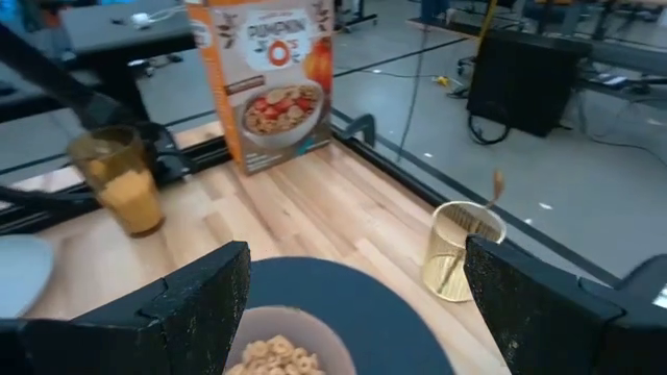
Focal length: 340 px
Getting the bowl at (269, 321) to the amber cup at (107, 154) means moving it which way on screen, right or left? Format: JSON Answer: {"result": "left"}
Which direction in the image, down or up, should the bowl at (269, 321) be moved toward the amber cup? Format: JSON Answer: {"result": "up"}
